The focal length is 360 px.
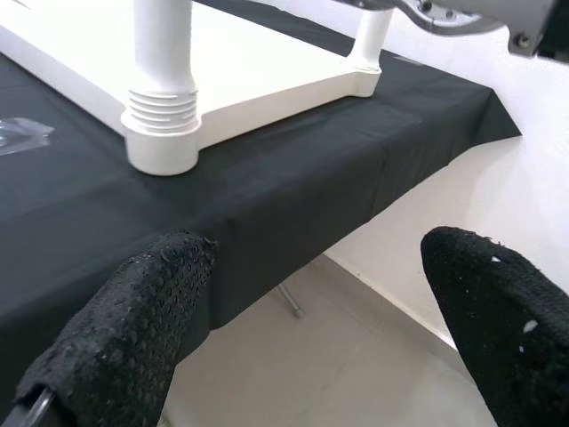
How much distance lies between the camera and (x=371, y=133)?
0.439 m

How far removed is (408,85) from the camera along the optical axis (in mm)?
625

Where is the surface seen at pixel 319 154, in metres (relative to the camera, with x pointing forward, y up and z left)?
(0.380, 0.063, -0.034)

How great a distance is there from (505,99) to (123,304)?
2.698 feet

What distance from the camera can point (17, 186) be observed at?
0.268 meters

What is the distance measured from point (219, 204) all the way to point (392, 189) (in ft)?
0.903

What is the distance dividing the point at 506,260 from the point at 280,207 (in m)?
0.244

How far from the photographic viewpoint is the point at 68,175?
0.285m

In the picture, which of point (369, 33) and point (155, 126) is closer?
point (155, 126)

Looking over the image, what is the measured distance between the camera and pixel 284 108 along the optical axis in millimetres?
425

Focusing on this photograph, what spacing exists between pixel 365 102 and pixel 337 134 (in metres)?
0.135

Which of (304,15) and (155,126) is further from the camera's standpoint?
(304,15)

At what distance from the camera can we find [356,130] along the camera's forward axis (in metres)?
0.442

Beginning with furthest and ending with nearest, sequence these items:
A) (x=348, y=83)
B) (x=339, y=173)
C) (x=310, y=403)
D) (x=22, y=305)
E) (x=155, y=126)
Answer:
(x=310, y=403) > (x=348, y=83) > (x=339, y=173) > (x=155, y=126) > (x=22, y=305)

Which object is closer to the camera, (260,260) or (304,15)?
(260,260)

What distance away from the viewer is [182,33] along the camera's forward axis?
245 millimetres

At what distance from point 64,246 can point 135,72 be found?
0.129 meters

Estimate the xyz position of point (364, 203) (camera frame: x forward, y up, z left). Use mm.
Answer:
(429, 13, -90)

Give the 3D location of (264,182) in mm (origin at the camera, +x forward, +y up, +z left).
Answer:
(323, 28, 20)

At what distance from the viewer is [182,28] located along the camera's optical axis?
24.3cm

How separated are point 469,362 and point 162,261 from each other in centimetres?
6.9

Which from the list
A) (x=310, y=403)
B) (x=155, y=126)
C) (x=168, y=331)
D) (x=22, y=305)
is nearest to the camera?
(x=168, y=331)

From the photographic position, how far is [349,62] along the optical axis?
21.08 inches
